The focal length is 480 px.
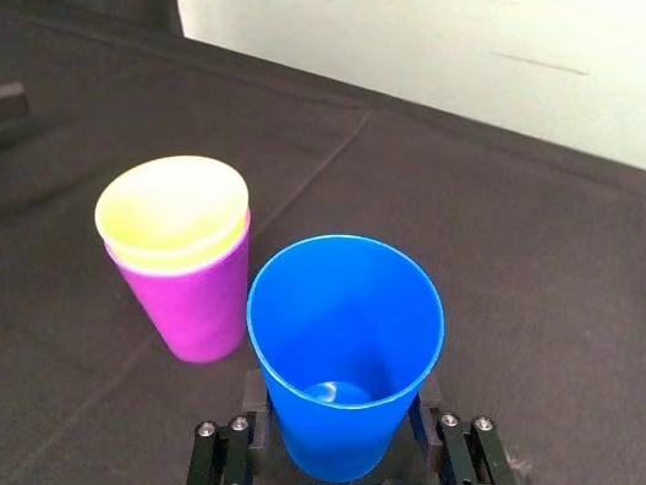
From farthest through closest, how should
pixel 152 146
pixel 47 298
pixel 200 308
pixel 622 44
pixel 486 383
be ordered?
pixel 622 44
pixel 152 146
pixel 47 298
pixel 486 383
pixel 200 308

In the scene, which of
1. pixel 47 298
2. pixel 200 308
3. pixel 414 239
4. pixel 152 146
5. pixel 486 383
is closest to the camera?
pixel 200 308

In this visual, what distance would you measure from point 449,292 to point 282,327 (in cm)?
14.9

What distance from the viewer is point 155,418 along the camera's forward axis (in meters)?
0.23

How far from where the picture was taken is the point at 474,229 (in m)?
0.33

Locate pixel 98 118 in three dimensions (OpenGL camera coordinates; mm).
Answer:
(-204, 113, -428)

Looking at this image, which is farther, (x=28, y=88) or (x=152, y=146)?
(x=28, y=88)

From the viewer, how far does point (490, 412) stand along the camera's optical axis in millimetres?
238

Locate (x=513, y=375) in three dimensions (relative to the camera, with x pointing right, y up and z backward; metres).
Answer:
(0.098, -0.069, -0.253)

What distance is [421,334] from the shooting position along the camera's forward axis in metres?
0.16

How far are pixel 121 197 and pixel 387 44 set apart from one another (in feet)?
2.01

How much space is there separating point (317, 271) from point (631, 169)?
0.33 m

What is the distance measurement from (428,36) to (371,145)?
36.6 centimetres

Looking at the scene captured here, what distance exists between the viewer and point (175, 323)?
0.722 ft

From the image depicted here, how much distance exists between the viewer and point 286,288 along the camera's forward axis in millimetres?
167

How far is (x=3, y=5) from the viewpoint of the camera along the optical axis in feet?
2.07

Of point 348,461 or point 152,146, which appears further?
point 152,146

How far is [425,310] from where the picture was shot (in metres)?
0.16

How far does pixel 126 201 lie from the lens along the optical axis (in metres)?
0.21

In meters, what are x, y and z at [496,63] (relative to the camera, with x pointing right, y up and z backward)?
(0.233, 0.242, -0.648)

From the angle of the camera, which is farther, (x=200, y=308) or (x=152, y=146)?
(x=152, y=146)

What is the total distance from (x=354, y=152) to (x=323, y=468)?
27.0cm

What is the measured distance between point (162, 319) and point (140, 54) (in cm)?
41.1
